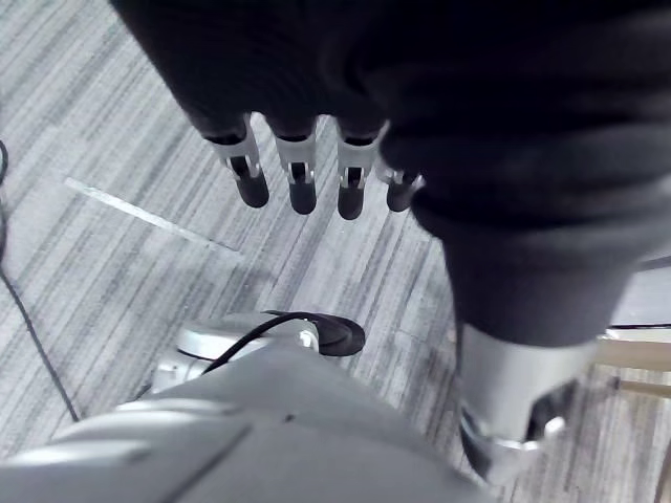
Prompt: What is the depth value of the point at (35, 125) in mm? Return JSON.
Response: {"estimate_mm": 511}

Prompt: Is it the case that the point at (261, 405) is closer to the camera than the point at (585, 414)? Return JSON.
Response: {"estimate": true}

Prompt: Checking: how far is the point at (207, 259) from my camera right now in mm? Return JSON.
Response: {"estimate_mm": 521}

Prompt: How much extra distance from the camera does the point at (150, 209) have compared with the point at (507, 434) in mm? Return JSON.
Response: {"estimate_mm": 422}

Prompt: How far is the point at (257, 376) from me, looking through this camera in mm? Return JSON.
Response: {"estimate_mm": 178}

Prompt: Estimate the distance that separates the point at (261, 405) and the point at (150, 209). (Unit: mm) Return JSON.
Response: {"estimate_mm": 495}

